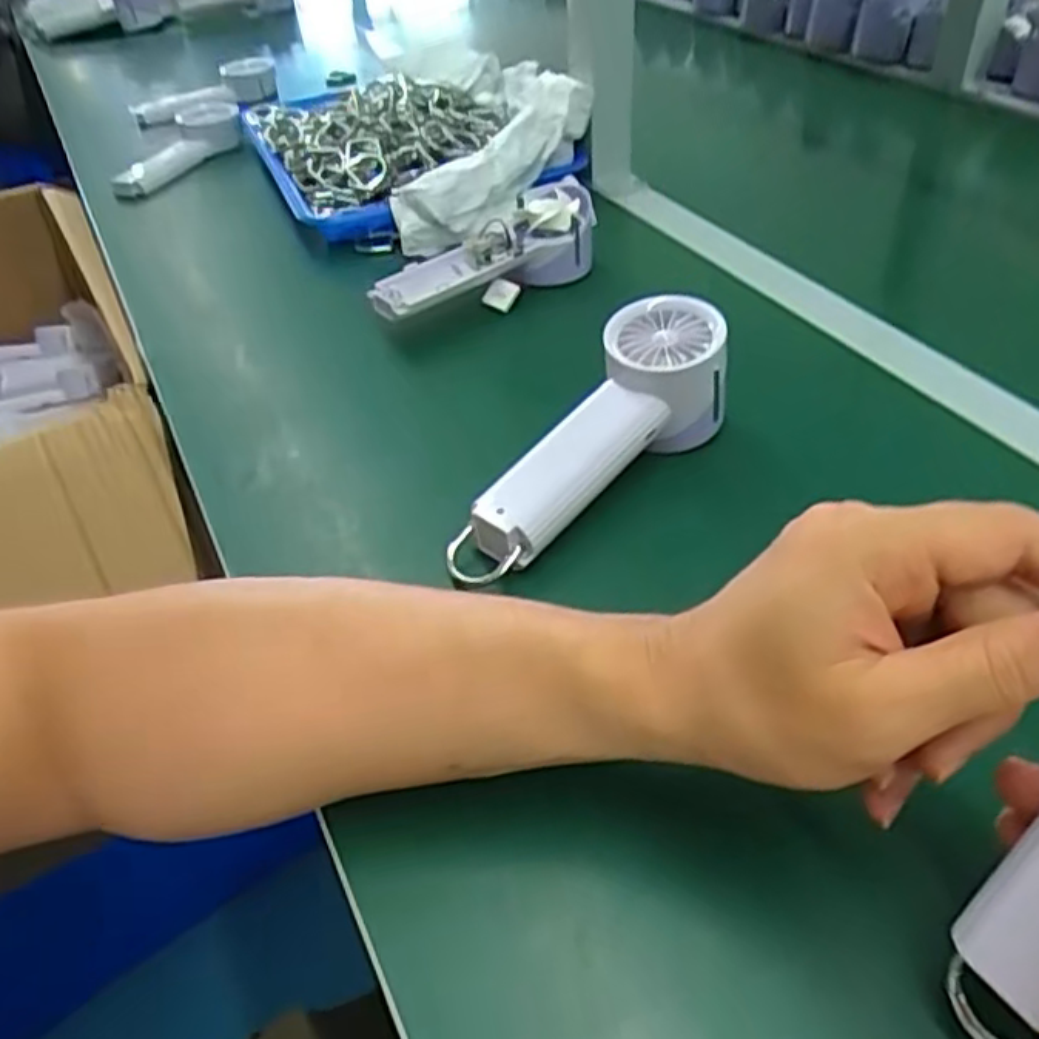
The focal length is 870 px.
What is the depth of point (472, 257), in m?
0.580
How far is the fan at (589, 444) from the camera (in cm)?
44.6
